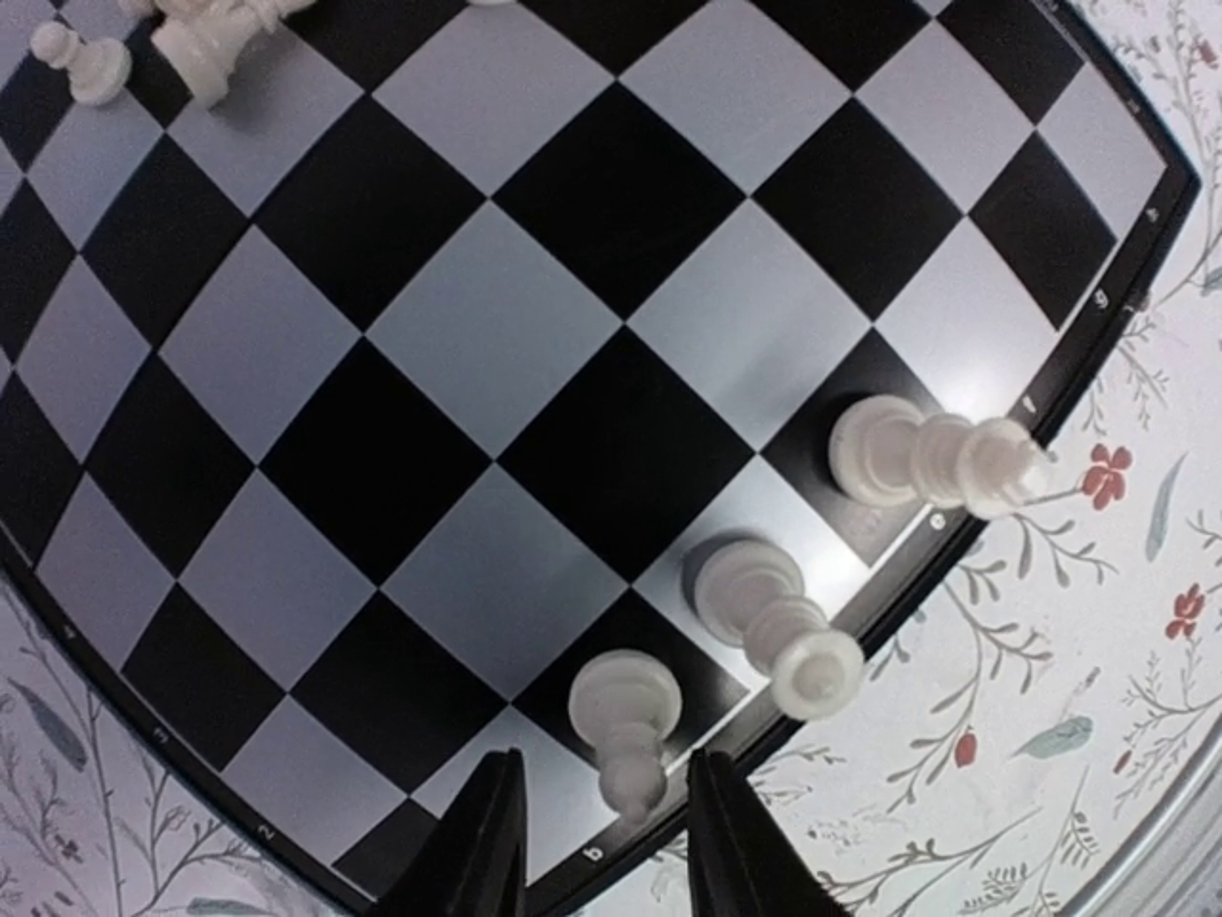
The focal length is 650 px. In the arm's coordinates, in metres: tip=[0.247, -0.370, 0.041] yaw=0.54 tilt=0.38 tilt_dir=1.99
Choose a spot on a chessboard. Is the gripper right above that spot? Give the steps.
Chessboard: at (405, 352)
Spot straight below the gripper: (607, 779)
Gap right in the picture ~ -0.032 m
Gap up in the picture ~ 0.067 m
Picture right, in the arm's axes = (cos(yaw), sin(yaw)) = (cos(0.54), sin(0.54)) = (0.858, 0.514)
Picture up, in the arm's axes = (-sin(yaw), cos(yaw)) = (-0.514, 0.858)
Move = gap right * picture right + gap up * picture up = -0.032 * (0.858, 0.514) + 0.067 * (-0.514, 0.858) = (-0.062, 0.041) m
New position = tip + move = (0.247, -0.370) + (-0.062, 0.041) = (0.185, -0.329) m
Distance to move = sqrt((-0.062)**2 + 0.041**2) = 0.074 m
Lined up (within 0.02 m)? 0.074 >= 0.02, so no
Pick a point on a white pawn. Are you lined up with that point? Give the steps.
White pawn: at (625, 702)
Spot straight below the gripper: (607, 779)
Gap right in the picture ~ 0.003 m
Gap up in the picture ~ 0.010 m
Picture right, in the arm's axes = (cos(yaw), sin(yaw)) = (cos(0.54), sin(0.54)) = (0.858, 0.514)
Picture up, in the arm's axes = (-sin(yaw), cos(yaw)) = (-0.514, 0.858)
Move = gap right * picture right + gap up * picture up = 0.003 * (0.858, 0.514) + 0.010 * (-0.514, 0.858) = (-0.003, 0.010) m
New position = tip + move = (0.247, -0.370) + (-0.003, 0.010) = (0.244, -0.360) m
Distance to move = sqrt((-0.003)**2 + 0.010**2) = 0.010 m
Lined up (within 0.02 m)? 0.010 < 0.02, so yes
